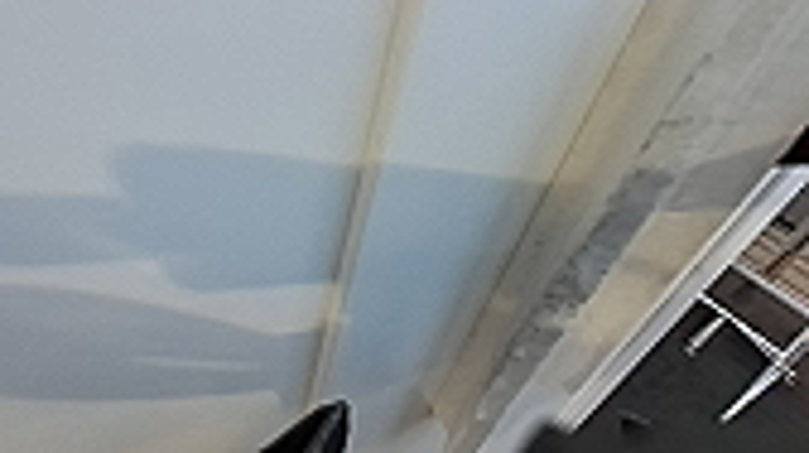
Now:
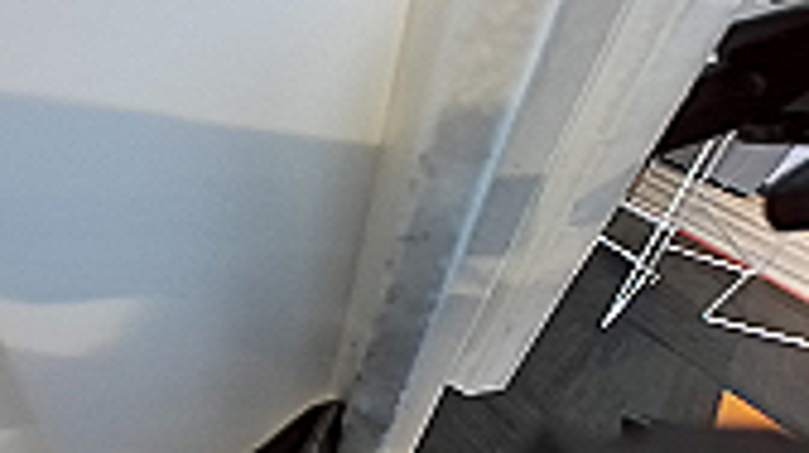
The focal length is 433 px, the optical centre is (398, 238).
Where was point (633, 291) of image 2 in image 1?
[764, 385]
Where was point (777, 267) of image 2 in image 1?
out of view
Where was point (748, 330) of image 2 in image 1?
out of view
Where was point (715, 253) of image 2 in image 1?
out of view
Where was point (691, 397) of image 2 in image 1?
out of view
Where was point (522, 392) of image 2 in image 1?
out of view
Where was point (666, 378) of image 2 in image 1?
out of view
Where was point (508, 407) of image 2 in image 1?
out of view
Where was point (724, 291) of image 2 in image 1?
out of view
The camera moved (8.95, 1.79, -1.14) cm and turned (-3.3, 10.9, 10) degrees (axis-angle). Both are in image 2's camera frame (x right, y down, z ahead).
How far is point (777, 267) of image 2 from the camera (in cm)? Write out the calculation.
Match in image 1: out of view, so can't triangulate
Depth ≈ 209.6 cm
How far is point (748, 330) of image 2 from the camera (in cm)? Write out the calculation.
Match in image 1: out of view, so can't triangulate
Depth ≈ 170.9 cm
